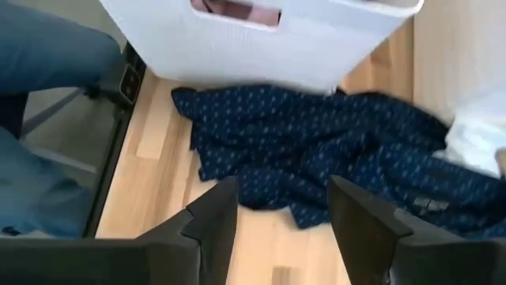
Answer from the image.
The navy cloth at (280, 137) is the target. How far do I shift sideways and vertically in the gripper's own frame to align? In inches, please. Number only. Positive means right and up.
0.8, -2.1

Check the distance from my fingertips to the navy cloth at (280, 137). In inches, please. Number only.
9.0

